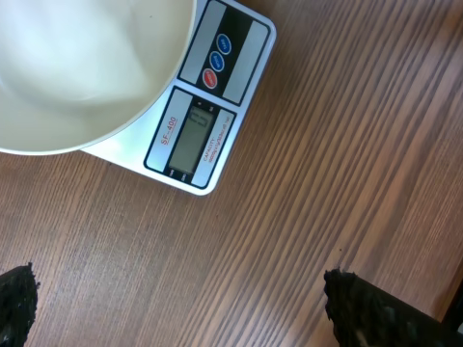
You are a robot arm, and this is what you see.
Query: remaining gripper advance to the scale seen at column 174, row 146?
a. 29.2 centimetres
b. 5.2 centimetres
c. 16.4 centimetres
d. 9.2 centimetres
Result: c
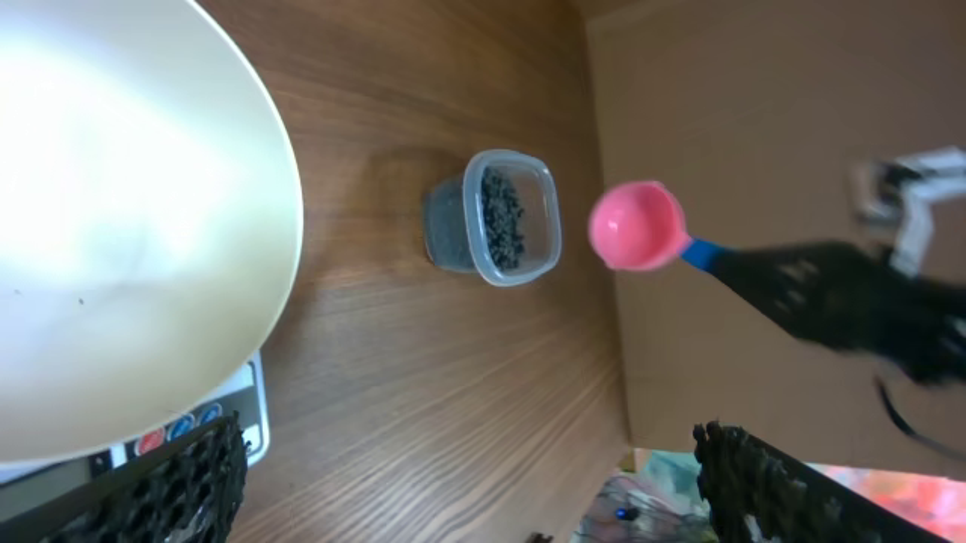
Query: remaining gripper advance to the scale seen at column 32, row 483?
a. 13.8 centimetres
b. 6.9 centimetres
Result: b
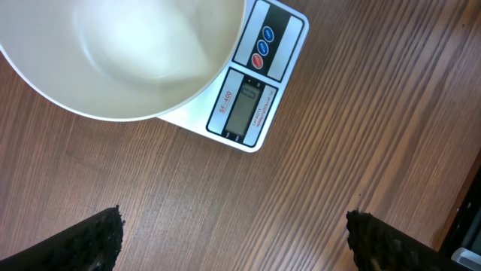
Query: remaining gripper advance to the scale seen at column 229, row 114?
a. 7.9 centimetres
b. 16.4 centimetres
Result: b
